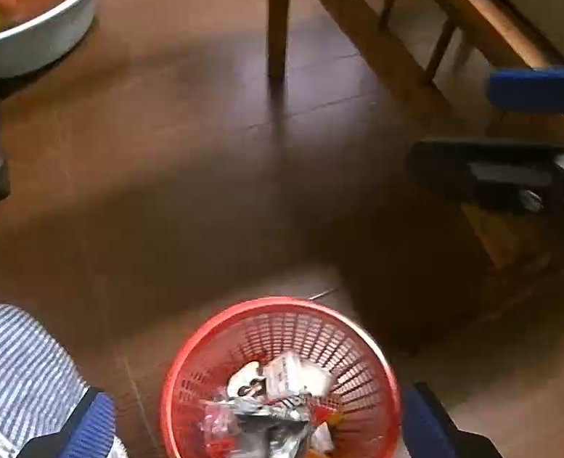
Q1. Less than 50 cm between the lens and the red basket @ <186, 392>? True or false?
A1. true

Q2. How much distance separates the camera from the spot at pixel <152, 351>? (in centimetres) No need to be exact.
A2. 56 cm, roughly.

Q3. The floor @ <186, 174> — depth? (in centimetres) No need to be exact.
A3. Roughly 68 cm.

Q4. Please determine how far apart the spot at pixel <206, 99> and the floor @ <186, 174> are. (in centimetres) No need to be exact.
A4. Somewhere around 16 cm.

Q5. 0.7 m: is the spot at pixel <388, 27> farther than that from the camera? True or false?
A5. false

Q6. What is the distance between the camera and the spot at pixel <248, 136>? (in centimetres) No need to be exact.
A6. Close to 71 cm.

